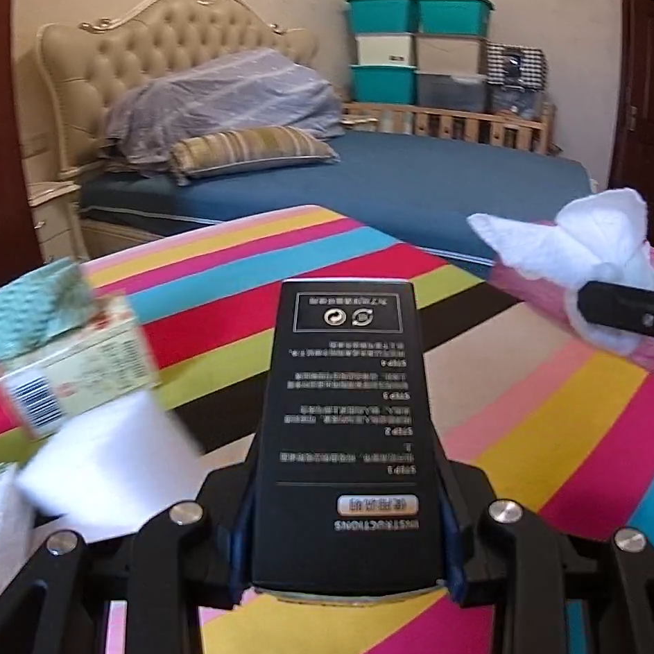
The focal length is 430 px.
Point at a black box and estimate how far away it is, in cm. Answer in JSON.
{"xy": [346, 514], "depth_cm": 8.3}
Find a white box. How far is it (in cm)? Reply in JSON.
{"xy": [376, 48], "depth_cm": 301.2}
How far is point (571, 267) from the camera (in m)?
0.21
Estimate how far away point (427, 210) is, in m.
0.99
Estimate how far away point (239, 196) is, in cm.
117.2
